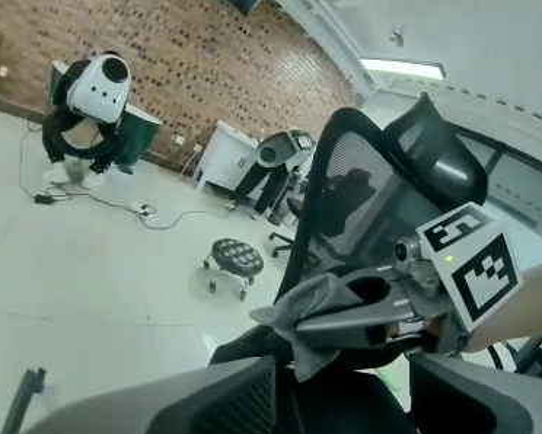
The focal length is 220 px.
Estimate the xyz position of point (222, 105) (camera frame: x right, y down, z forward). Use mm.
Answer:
(-679, -1432, 2880)

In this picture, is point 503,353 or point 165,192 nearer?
point 503,353

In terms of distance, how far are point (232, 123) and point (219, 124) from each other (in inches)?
8.16

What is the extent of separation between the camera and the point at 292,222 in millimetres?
3139

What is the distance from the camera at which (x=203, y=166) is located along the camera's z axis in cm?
298.7

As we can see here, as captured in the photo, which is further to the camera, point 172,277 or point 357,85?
point 357,85

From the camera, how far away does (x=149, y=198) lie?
2044mm

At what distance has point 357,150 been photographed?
389 mm

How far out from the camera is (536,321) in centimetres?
9.1

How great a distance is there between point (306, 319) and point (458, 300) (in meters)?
0.124

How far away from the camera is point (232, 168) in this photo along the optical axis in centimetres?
298.3

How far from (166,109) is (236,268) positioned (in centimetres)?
232.7

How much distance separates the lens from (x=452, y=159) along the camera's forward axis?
421 mm

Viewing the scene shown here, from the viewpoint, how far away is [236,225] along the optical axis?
247.5 centimetres

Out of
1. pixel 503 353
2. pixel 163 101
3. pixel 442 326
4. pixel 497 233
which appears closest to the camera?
pixel 497 233

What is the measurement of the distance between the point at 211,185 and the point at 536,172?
14.123 ft

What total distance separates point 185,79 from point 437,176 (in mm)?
2982

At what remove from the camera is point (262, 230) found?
2699mm

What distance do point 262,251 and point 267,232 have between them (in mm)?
539

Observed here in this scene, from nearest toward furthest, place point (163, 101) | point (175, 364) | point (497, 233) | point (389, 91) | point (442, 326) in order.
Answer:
point (497, 233) < point (442, 326) < point (175, 364) < point (163, 101) < point (389, 91)

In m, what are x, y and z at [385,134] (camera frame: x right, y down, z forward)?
(0.206, -0.165, 0.374)

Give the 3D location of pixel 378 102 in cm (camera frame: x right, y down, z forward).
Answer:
(169.8, -205.7, 334.6)

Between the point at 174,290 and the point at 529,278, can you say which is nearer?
the point at 529,278
